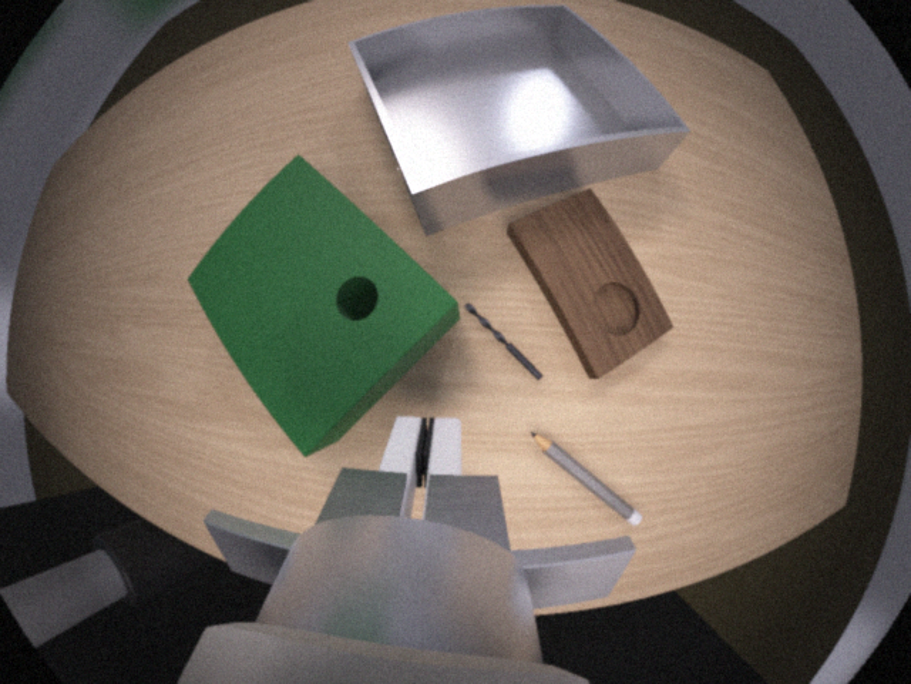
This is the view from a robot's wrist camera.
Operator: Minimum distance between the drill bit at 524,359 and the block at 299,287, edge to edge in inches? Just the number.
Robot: 0.2
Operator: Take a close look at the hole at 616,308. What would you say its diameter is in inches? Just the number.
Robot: 1.1
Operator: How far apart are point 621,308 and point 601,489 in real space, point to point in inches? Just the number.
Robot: 3.9
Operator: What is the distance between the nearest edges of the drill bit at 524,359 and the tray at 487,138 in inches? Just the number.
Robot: 1.8
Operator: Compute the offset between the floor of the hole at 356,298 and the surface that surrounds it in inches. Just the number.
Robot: 1.0
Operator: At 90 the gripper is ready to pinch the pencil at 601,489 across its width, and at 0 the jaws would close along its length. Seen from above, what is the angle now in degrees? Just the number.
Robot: 39
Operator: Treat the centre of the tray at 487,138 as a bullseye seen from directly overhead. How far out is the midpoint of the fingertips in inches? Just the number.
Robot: 8.2
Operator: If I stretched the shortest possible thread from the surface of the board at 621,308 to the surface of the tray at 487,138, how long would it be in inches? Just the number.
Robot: 0.3
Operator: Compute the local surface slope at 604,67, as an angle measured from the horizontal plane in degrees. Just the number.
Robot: 90
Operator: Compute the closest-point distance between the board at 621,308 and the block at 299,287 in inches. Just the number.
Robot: 1.8
